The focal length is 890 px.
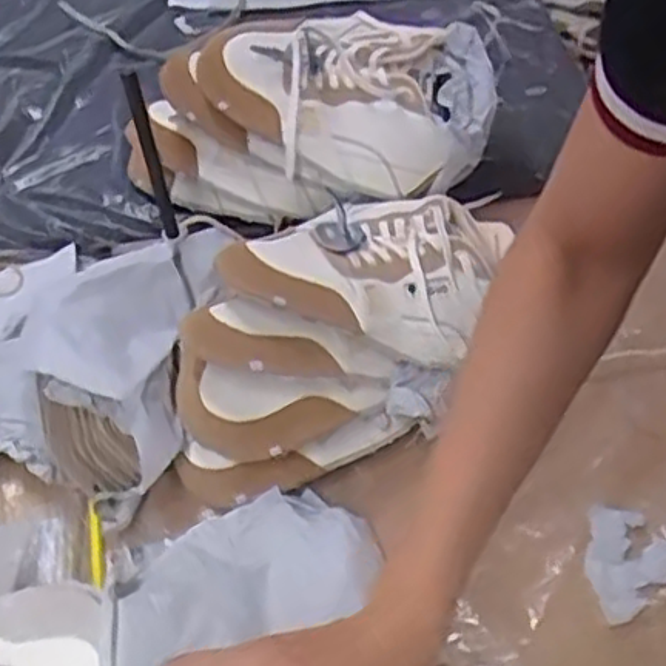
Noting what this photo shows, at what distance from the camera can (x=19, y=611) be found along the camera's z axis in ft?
1.74

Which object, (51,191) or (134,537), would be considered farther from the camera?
(51,191)

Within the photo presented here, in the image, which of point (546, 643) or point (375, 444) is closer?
point (546, 643)

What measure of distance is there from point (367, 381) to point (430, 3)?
54.8cm

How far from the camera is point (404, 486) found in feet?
2.07

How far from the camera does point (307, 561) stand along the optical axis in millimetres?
552

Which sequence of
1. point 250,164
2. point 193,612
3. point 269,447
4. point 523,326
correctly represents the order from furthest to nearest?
point 250,164 > point 269,447 > point 193,612 > point 523,326

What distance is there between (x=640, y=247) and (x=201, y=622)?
31.7 cm

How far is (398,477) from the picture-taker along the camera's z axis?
24.77 inches

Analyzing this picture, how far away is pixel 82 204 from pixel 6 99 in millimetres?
214

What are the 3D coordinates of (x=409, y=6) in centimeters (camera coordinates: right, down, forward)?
(8.1, -34.9, 96.7)

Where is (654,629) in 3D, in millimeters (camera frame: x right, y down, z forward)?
(192, 178, 534)

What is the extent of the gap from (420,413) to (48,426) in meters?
0.26

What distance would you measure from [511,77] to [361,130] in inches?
9.93

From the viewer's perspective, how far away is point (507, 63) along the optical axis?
901mm

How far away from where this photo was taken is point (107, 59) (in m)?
0.95

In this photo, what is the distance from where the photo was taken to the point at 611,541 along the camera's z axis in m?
0.57

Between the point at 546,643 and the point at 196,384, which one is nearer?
the point at 546,643

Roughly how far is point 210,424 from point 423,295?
169 mm

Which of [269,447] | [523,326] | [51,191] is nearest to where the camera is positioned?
[523,326]

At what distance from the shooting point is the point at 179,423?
606mm

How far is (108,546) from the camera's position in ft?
1.93

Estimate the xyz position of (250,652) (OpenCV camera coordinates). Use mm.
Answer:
(-38, 147, 403)
